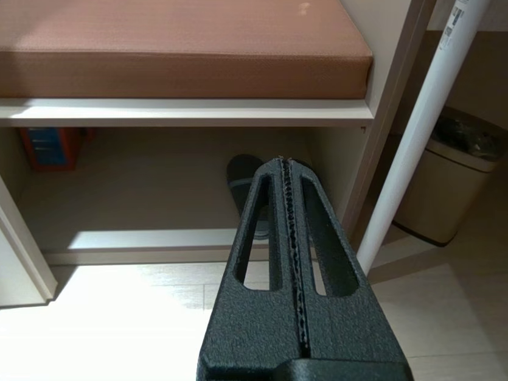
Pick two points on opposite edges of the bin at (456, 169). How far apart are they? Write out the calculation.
Actual span: about 32.7 cm
Endpoints: (425, 240), (479, 118)
Span in the image = sqrt((479 - 425)^2 + (240 - 118)^2) = 133 px
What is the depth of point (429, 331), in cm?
85.1
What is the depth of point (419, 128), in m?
0.600
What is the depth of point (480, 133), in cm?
83.5
